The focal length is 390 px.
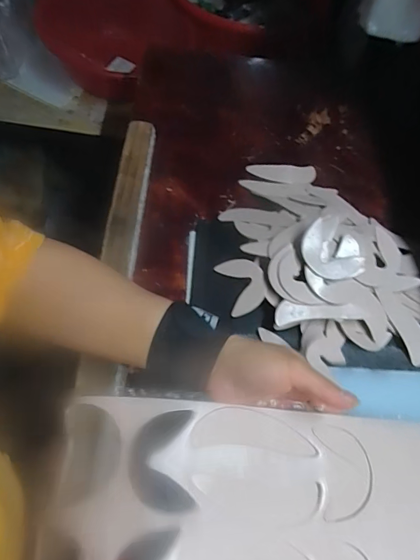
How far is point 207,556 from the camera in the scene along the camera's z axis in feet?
0.829

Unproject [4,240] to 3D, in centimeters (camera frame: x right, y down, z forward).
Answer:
(-15.2, -2.9, 28.3)

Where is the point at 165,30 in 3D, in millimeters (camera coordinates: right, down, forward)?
(-107, -590, 937)

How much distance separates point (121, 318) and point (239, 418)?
0.394 feet

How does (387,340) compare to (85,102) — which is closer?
(387,340)

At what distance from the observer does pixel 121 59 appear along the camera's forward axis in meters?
0.971

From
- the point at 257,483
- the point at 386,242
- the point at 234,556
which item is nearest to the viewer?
the point at 234,556

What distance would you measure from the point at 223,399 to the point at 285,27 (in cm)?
98.9

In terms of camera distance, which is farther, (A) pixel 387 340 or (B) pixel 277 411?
(A) pixel 387 340

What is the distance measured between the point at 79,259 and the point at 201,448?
17.4 centimetres

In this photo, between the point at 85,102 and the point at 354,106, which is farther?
the point at 85,102

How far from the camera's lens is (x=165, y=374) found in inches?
11.41

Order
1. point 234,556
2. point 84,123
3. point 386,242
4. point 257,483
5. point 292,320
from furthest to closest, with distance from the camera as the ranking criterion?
1. point 84,123
2. point 386,242
3. point 292,320
4. point 257,483
5. point 234,556

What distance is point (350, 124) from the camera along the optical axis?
62.4cm

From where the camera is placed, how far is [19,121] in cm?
84.8

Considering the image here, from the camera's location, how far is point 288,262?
16.45 inches

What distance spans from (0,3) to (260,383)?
0.950 meters

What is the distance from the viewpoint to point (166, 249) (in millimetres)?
465

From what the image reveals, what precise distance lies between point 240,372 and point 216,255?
0.657 feet

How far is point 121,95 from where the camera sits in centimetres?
86.2

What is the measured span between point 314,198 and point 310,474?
0.346m

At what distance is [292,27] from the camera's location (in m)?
0.976

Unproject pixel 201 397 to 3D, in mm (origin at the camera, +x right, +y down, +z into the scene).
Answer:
(-6, 88, 288)
